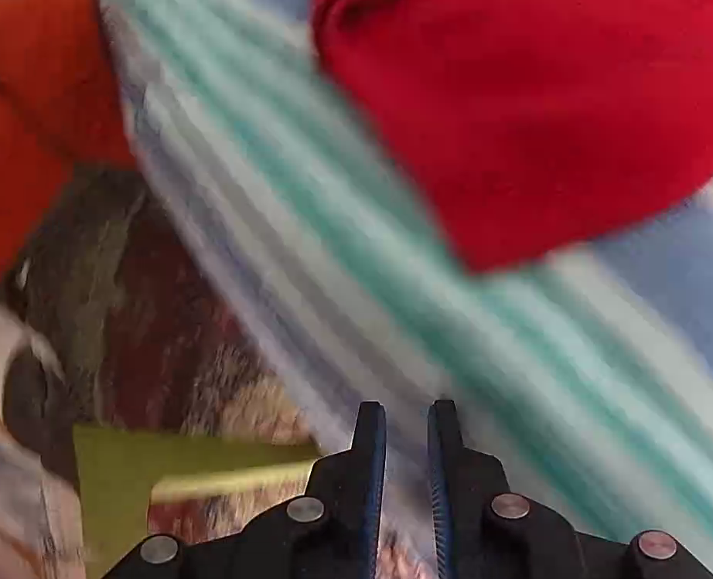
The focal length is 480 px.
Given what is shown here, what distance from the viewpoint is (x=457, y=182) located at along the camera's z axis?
15.2 cm

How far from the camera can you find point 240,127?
19.9cm

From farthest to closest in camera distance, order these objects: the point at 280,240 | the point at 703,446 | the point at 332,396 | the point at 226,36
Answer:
1. the point at 226,36
2. the point at 280,240
3. the point at 332,396
4. the point at 703,446

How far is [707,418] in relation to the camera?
101mm

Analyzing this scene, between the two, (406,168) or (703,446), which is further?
(406,168)

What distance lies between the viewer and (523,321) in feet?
0.409

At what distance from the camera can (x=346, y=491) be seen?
84 mm

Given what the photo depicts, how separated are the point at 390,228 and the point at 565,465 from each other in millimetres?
87

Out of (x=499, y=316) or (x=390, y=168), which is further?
(x=390, y=168)

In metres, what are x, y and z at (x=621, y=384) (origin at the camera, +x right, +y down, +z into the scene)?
(0.070, 0.025, 0.110)

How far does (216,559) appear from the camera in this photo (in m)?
0.067

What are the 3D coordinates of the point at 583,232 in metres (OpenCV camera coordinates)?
(0.071, -0.018, 0.137)

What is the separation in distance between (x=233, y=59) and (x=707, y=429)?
0.835 feet

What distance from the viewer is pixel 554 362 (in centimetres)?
11.7

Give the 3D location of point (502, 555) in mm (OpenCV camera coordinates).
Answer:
(23, 43, 66)

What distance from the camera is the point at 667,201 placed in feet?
0.430

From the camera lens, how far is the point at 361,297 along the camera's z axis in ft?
0.479

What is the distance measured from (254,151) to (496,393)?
137 mm

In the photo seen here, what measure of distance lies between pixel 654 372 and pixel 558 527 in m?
0.066

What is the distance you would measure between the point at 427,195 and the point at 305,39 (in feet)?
0.401

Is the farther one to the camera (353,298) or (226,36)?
(226,36)

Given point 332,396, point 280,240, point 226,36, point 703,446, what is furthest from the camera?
point 226,36

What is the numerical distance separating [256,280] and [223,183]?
0.159ft
